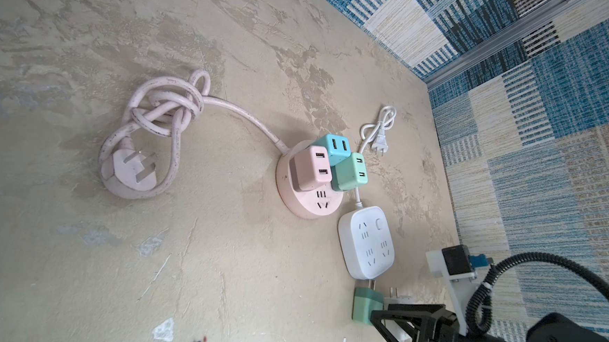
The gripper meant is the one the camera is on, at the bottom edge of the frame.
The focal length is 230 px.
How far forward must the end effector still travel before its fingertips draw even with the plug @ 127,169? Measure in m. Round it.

0.11 m along the approach axis.

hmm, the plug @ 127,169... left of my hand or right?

Should be left.

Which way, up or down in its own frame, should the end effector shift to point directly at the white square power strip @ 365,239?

In the gripper's frame, the vertical direction toward the white square power strip @ 365,239 is down.

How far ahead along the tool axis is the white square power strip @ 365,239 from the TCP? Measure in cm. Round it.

The white square power strip @ 365,239 is 23 cm ahead.

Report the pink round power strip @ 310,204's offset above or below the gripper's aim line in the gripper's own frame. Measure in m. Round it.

The gripper's vertical error to the pink round power strip @ 310,204, expressed in its own frame, is 0.05 m down.

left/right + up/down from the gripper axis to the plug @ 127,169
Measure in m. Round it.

The alignment correction needed for the plug @ 127,169 in the tool frame is 0.14 m left and 0.02 m up.

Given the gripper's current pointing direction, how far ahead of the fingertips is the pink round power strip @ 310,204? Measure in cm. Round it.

20 cm.

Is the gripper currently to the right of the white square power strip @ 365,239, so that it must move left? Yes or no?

No

